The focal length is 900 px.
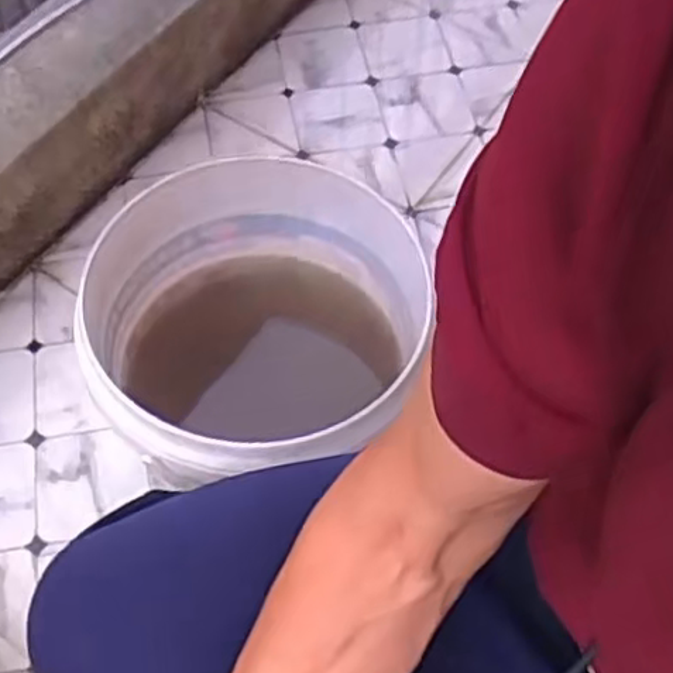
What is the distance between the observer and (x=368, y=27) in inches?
44.31

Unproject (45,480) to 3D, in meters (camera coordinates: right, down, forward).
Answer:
(-0.273, 0.136, 0.829)

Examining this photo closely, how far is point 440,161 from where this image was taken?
102.0 centimetres

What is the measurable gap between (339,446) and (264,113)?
22.47 inches

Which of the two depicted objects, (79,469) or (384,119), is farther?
(384,119)

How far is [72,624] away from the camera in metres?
0.526

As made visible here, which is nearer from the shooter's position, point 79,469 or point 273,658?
point 273,658

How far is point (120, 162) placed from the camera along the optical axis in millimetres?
972

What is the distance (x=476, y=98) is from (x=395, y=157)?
13.6cm

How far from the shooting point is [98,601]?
0.533 meters

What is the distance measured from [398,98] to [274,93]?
147 millimetres

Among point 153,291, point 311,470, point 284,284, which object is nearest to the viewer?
point 311,470

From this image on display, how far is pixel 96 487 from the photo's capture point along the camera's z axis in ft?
2.720

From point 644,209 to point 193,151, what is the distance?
0.866 m

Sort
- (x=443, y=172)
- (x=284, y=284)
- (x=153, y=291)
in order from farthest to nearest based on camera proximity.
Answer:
(x=443, y=172)
(x=284, y=284)
(x=153, y=291)

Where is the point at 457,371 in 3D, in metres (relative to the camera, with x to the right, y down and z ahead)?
(0.039, 0.011, 0.301)

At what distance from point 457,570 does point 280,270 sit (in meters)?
0.479

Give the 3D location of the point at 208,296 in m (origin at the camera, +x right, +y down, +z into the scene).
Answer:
(-0.123, -0.038, 0.853)

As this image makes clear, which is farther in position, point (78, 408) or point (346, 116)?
point (346, 116)

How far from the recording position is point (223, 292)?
851mm

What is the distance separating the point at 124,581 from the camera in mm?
541

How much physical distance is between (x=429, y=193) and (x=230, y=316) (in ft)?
0.883

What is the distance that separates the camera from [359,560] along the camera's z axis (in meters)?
0.388
